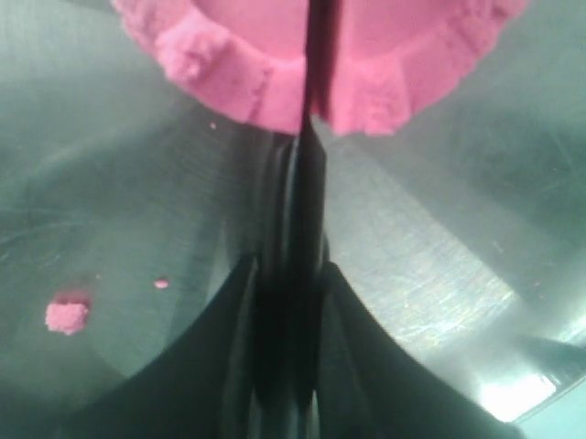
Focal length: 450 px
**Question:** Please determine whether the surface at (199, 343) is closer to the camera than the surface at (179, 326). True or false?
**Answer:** true

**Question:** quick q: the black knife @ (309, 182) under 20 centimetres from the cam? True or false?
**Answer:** true

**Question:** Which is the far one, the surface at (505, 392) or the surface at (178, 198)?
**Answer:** surface at (505, 392)

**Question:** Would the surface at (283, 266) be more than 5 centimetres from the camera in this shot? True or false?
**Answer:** true

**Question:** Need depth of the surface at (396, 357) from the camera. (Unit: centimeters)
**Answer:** 8

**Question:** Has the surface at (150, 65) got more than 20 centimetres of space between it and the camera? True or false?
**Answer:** false

